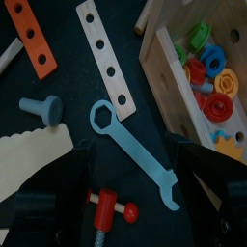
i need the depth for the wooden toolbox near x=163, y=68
approx. 17.0 cm
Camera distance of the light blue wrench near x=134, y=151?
approx. 21.1 cm
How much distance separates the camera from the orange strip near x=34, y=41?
approx. 22.2 cm
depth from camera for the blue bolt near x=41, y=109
approx. 19.3 cm
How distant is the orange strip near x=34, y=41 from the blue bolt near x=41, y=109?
approx. 8.7 cm
